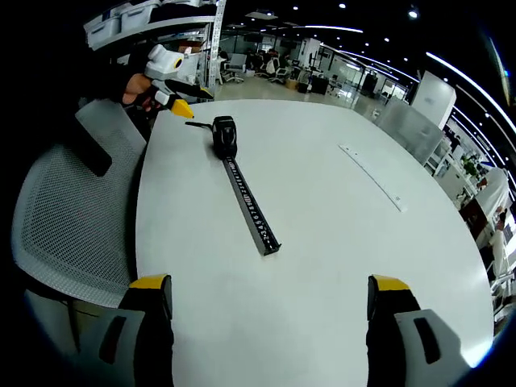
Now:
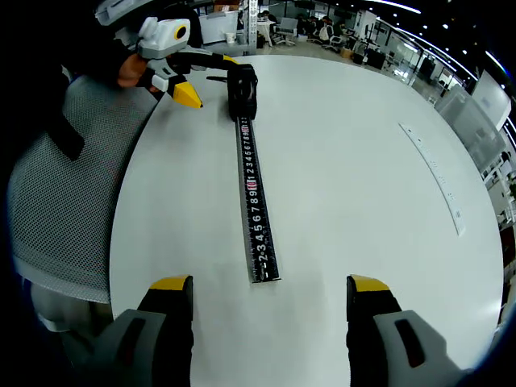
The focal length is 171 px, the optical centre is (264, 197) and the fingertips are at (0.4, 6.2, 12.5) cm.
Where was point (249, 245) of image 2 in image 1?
[256, 232]
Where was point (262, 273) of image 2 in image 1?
[268, 246]
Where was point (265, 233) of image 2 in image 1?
[263, 224]
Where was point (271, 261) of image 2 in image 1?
[271, 238]
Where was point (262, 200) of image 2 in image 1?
[256, 206]
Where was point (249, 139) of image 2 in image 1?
[236, 171]
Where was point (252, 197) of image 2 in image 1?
[250, 206]
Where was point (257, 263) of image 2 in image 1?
[264, 241]
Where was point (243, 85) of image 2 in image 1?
[229, 133]
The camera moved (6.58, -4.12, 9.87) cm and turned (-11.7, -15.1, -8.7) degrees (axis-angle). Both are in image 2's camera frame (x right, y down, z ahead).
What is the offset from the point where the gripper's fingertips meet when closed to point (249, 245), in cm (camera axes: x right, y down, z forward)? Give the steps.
In image 1: (256, 232)
Lens distortion: small
Corrected for the turn = (256, 232) rotated by (11.7, 15.1, 8.7) degrees = (299, 199)
Disparity in x = 299 - 249 = 50 px
Pixels from centre = 299 - 264 = 35 px
Depth = (focal length * move right - pixels from centre * move ahead) / disparity = (171 * 6.58 - 35 * 9.87) / 50 = (1125.18 - 345.45) / 50 = 779.73 / 50 = 15.6 cm
Right of the camera = (x - centre x) * depth / focal length = (249 - 264) * 15.6 / 171 = -1.4 cm
Down from the camera = (y - centre y) * depth / focal length = (245 - 197) * 15.6 / 171 = 4.4 cm
Offset = (right, down, depth) - fingertips = (-1.4, 4.4, 15.6) - (0.4, 6.2, 12.5) = (-1.8, -1.8, 3.1) cm
Would closing now pinch that exact spot? no
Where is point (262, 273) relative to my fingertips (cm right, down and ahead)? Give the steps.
In image 1: (268, 246)
Lens distortion: small
Corrected for the turn = (268, 246) rotated by (11.7, 15.1, 8.7) degrees = (308, 214)
Disparity in y = 214 - 273 = -59 px
Pixels from centre = 214 - 197 = 17 px
Depth = (focal length * move down - pixels from centre * move ahead) / disparity = (171 * (-4.12) - 17 * 9.87) / (-59) = (-704.52 - 167.79) / (-59) = -872.31 / (-59) = 14.8 cm
Right of the camera ≈ -0.1 cm
Down from the camera ≈ 7.1 cm
Offset = (right, down, depth) - fingertips = (-0.1, 7.1, 14.8) - (0.4, 6.2, 12.5) = (-0.5, 0.9, 2.3) cm
Would closing now pinch that exact spot? no
